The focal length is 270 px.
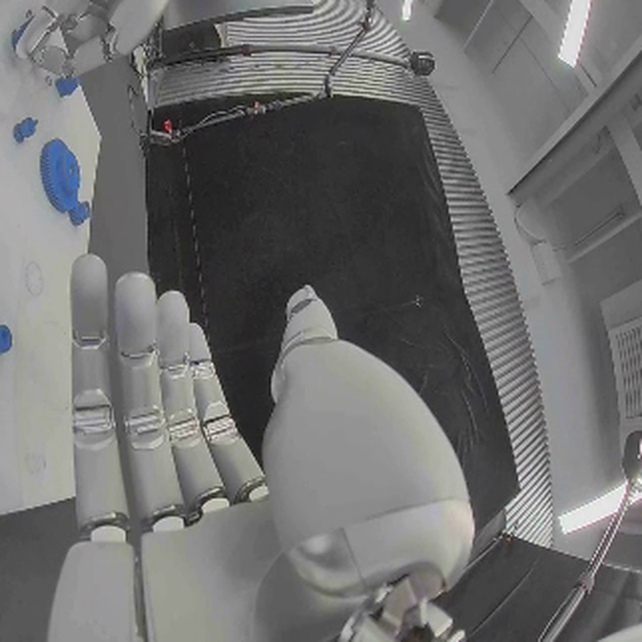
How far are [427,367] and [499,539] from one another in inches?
31.38

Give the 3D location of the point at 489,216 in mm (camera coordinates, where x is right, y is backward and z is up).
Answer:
(1085, -1519, 536)

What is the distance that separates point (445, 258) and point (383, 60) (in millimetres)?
774

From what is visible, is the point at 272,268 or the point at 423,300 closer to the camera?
the point at 272,268

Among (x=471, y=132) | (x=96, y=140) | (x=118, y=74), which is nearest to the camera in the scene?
(x=96, y=140)

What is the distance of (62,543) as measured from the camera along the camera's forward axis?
117 millimetres

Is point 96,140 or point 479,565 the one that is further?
point 479,565

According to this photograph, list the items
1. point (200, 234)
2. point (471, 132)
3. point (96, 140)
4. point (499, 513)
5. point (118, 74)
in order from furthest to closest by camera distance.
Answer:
1. point (471, 132)
2. point (499, 513)
3. point (200, 234)
4. point (118, 74)
5. point (96, 140)

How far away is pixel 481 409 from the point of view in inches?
46.60

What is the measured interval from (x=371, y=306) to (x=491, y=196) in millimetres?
1256

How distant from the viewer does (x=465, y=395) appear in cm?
116.8

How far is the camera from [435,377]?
3.706 ft

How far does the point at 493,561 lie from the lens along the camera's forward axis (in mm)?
950

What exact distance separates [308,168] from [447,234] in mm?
757

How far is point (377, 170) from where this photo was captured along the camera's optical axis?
3.797ft

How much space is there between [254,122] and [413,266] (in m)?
0.836

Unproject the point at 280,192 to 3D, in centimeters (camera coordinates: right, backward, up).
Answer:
(-14.8, -97.9, 39.5)

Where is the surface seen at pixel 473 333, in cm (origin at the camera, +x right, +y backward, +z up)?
(78.0, -127.0, -4.4)

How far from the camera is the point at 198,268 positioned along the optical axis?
0.844m

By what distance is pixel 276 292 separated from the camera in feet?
3.077

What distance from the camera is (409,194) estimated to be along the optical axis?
47.90 inches

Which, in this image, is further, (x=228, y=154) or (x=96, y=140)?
(x=228, y=154)

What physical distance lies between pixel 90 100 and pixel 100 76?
2.94 inches
